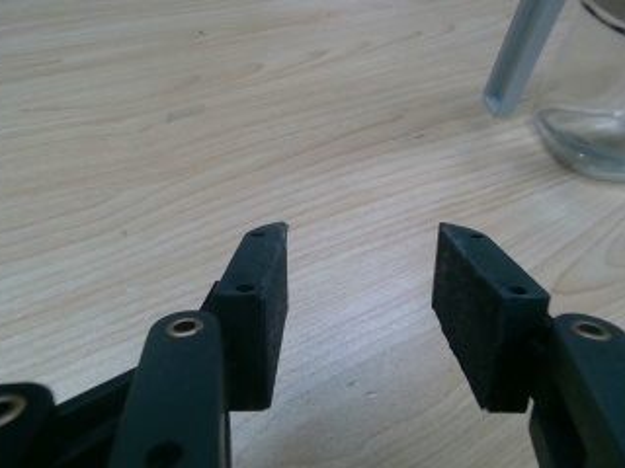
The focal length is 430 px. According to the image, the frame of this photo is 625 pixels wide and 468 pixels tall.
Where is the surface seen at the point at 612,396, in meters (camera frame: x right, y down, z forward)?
(0.039, 0.021, 0.053)

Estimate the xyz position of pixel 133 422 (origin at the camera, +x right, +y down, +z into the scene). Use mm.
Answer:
(-22, 23, 52)

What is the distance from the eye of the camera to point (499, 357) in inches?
2.94

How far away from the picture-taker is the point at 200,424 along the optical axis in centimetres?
5.2

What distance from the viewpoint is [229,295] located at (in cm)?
7.5

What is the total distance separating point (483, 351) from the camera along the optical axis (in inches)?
3.12

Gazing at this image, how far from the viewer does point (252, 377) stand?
0.08m

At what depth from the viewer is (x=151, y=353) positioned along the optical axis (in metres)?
0.06

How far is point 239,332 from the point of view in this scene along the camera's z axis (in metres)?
0.08

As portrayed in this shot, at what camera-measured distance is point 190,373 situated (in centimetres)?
6.0

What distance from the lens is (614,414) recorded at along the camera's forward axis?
5.0 cm
